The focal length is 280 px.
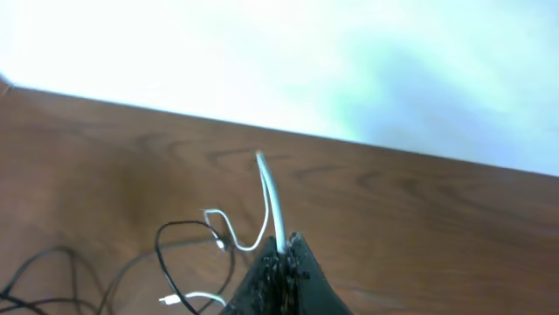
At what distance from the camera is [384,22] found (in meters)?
0.39

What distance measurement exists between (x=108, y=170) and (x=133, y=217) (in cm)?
14.9

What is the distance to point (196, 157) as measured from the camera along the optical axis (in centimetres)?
65.8

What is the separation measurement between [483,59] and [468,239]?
0.32 meters

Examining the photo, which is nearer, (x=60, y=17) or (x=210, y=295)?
(x=210, y=295)

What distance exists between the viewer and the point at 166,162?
659 mm

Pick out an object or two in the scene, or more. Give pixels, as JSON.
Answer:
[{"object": "white cable", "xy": [276, 208]}]

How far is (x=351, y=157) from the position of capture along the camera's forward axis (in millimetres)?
621

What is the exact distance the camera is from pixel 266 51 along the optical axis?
0.48 meters

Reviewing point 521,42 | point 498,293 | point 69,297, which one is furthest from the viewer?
point 69,297

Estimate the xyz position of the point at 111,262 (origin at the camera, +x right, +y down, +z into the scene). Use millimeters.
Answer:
(-325, 210, 552)

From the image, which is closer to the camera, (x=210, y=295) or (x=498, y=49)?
(x=498, y=49)

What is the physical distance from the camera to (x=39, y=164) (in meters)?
0.69

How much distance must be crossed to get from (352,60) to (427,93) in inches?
5.48

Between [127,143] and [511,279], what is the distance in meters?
0.83

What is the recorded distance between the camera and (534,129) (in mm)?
475

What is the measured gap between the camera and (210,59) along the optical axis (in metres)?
0.54

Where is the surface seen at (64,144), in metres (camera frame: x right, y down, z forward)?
(-0.542, -0.029, 0.715)
